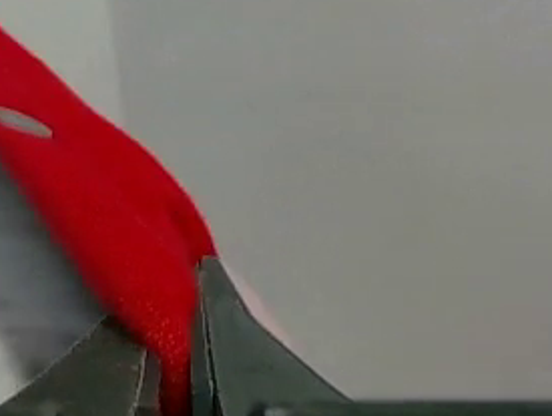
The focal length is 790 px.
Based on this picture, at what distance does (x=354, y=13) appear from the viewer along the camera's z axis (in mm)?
773

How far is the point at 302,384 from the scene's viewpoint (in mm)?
88

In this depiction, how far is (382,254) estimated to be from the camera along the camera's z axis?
0.815 m

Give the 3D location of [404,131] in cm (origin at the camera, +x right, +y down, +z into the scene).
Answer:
(12.0, -7.3, 76.6)

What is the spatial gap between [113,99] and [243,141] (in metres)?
0.254

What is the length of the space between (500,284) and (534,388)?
9.5 centimetres

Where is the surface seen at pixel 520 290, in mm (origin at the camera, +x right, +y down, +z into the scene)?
(211, 70, 720)

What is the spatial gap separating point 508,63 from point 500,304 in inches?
8.46

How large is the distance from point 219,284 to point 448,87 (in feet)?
2.067

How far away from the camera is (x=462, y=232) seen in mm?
747

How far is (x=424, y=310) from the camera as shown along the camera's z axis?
31.32 inches

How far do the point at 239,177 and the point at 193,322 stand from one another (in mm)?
826

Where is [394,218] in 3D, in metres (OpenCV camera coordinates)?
(0.114, 0.009, 0.796)

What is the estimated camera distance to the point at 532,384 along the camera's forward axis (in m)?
0.733

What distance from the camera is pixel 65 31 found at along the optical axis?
3.269ft

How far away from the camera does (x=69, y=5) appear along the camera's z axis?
996 millimetres

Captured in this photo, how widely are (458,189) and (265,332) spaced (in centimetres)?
65.6

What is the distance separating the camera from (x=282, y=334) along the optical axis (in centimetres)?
94.3
